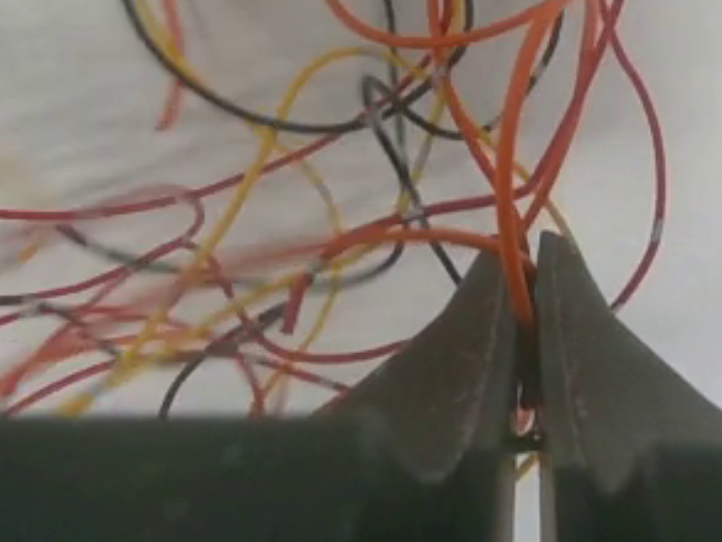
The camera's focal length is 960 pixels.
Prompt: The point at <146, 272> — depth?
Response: 22.4 centimeters

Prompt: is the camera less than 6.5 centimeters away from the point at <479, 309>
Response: no

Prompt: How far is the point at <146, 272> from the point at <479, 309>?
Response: 12.7 centimeters

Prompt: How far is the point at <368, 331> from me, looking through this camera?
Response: 21.9 centimeters

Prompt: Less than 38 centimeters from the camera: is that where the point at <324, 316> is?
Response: yes

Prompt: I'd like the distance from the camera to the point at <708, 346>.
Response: 20.3 centimeters

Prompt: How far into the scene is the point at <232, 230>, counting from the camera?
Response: 21.6 centimeters

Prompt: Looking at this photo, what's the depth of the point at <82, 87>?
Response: 21.0 centimeters

